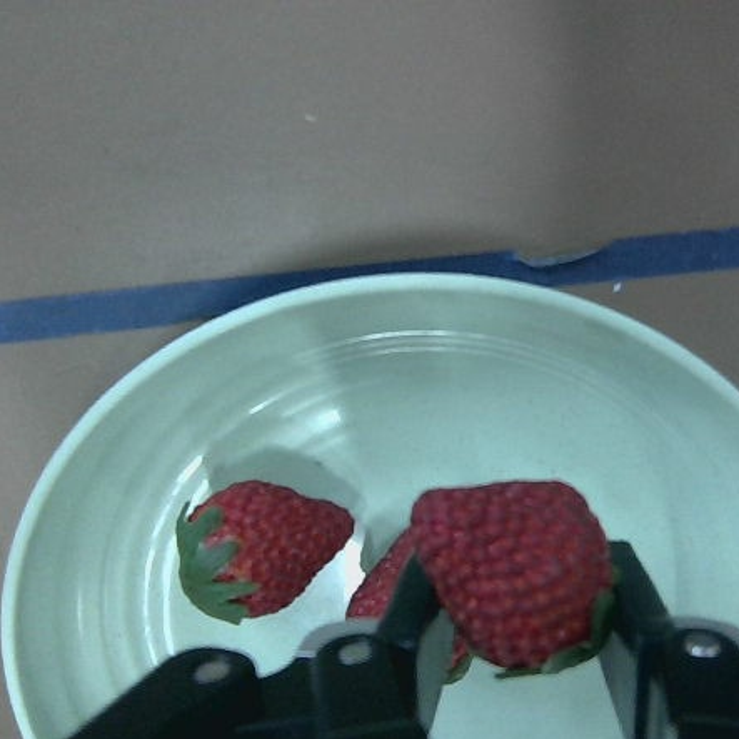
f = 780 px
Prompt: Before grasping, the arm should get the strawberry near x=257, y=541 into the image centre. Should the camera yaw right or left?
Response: Left.

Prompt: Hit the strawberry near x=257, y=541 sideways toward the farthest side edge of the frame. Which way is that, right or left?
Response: Right.

